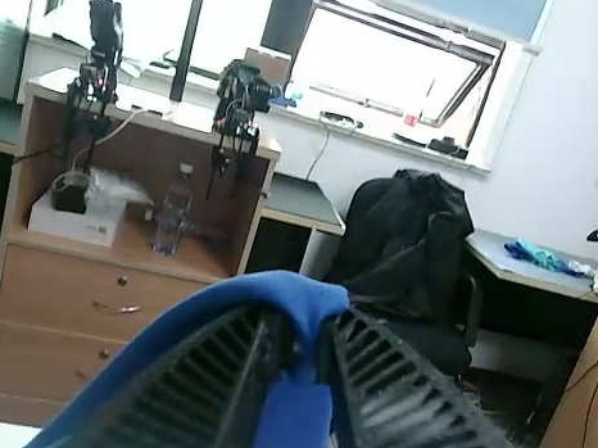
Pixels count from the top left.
How far away from the viewer does the point at [162, 247] sit?
(1) 3.3 feet
(2) 2.0 feet
(3) 5.2 feet
(4) 1.3 feet
(3)
From where this photo was taken, how far away is the point at [525, 43]?
(1) 3.6 feet
(2) 0.8 feet
(3) 7.6 feet
(4) 1.7 feet
(3)
How far would I have to move to get from the point at [516, 25] to the point at [98, 428] in a straight line?
(1) 13.5 feet
(2) 21.7 feet
(3) 8.3 feet
(4) 5.2 feet
(3)
Is the point at [303, 222] nearer to the camera than the point at [48, 294], or the other way round?
(1) the point at [303, 222]
(2) the point at [48, 294]
(2)
Based on this photo, what's the distance between the point at [525, 43] and the point at [48, 294]?
(1) 1.9 feet
(2) 1.0 feet
(3) 6.5 feet
(4) 3.5 feet
(3)
Tell me the distance between the point at [162, 247] and the point at [81, 126].
(1) 1.3 feet
(2) 0.8 feet
(1)
